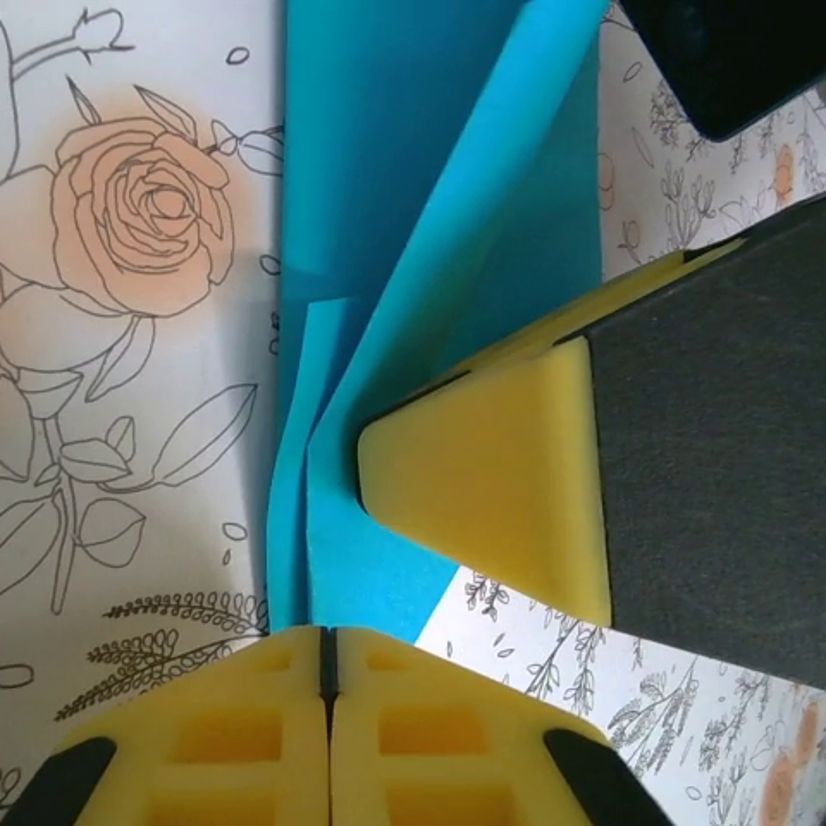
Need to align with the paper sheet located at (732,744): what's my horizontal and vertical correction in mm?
147 mm to the right, then 138 mm down
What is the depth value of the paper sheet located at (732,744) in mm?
about 237 mm
